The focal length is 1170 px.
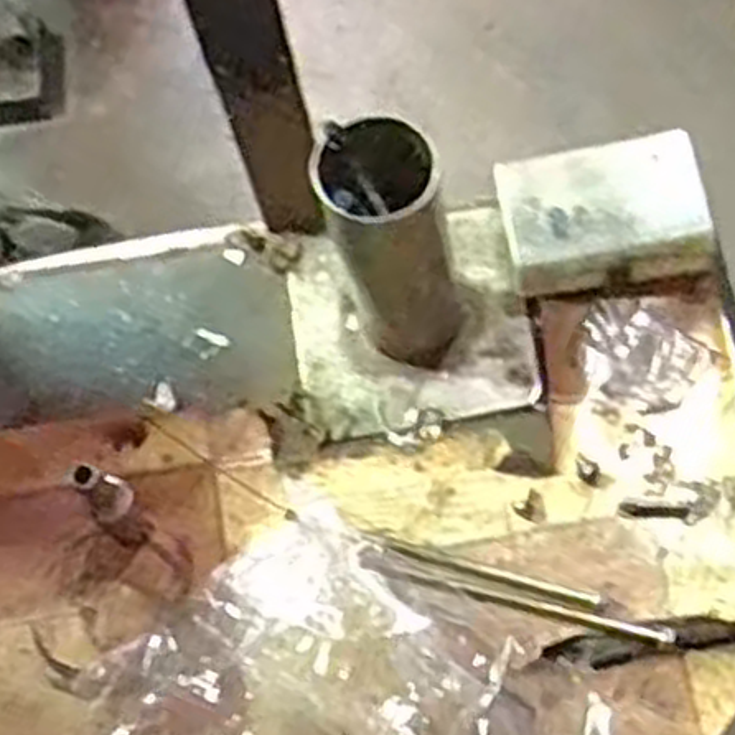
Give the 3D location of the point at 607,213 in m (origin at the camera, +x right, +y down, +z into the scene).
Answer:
(0.118, -0.075, 0.578)

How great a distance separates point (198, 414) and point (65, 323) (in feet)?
0.286

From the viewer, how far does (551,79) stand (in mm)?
1825

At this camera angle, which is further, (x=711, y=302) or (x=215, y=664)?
(x=711, y=302)

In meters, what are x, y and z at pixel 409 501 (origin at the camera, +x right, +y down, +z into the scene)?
(0.020, 0.064, 0.562)

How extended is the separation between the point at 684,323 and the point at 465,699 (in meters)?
0.220

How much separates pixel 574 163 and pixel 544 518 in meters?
0.178

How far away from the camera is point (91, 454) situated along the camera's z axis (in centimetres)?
58.7

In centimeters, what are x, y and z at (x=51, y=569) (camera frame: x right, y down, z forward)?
(-14.8, 9.7, 57.5)

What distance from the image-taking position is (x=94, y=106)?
6.170 ft

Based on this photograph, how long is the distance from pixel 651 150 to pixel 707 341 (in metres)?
0.098

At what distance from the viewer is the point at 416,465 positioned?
1.865 feet

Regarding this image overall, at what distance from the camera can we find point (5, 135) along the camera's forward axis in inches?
72.23

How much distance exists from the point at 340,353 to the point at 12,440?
0.162m

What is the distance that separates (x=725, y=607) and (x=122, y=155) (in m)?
1.542

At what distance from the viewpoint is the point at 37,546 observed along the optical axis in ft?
1.904

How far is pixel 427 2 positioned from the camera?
1.869 m

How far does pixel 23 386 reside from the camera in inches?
24.05

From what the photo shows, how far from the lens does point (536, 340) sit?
585 millimetres
